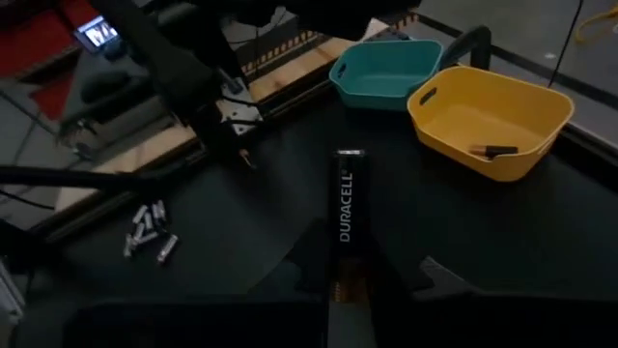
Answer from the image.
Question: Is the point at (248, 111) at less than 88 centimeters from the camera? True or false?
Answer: true

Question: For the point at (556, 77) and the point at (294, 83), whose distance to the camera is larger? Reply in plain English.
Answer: The point at (556, 77) is further away.

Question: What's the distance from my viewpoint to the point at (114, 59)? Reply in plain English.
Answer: Around 85.3 centimeters.

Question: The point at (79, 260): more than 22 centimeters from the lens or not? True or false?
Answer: true

